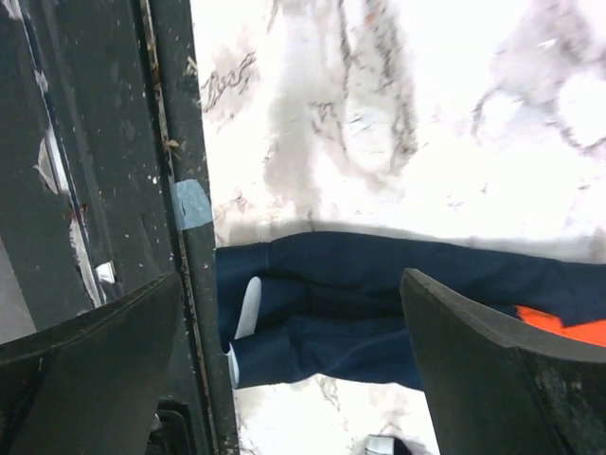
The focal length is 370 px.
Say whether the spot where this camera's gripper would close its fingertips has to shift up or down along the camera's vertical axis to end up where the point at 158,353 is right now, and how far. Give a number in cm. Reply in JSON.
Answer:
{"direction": "down", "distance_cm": 2.1}

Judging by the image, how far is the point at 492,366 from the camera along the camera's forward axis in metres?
0.07

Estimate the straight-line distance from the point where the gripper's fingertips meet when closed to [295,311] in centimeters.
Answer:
7.1

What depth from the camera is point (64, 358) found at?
0.07 meters

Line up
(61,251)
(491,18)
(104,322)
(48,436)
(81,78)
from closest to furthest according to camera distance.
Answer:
(48,436), (104,322), (491,18), (81,78), (61,251)

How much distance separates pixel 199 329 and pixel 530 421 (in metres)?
0.25

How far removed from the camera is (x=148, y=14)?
198 mm

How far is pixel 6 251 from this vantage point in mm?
257

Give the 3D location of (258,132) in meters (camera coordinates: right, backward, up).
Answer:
(-0.026, -0.207, 0.054)

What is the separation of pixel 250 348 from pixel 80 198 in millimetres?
145

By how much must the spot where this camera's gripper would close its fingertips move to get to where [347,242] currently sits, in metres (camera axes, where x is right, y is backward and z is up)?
(0.030, -0.068, 0.012)

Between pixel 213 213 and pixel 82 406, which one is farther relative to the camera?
pixel 213 213

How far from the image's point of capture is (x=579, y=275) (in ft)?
0.64

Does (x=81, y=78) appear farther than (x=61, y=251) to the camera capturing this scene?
No

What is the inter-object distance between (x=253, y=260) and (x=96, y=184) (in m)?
0.11

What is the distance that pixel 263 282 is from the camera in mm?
209

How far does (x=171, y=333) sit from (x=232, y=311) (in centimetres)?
9.3

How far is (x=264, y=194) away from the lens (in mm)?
220

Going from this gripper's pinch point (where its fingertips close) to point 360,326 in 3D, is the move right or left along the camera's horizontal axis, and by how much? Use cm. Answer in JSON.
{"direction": "right", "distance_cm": 3.6}

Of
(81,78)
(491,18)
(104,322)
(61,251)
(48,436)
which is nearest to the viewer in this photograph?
(48,436)

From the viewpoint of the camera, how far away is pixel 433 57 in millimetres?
181

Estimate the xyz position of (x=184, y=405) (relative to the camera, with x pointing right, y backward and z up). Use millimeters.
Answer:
(-98, -297, -141)

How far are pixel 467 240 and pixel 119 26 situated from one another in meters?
0.23

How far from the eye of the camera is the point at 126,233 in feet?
0.80

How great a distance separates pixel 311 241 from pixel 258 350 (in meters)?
0.07

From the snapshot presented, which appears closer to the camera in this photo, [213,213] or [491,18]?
[491,18]

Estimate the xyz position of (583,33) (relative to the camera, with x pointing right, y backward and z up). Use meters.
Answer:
(0.128, -0.170, 0.090)
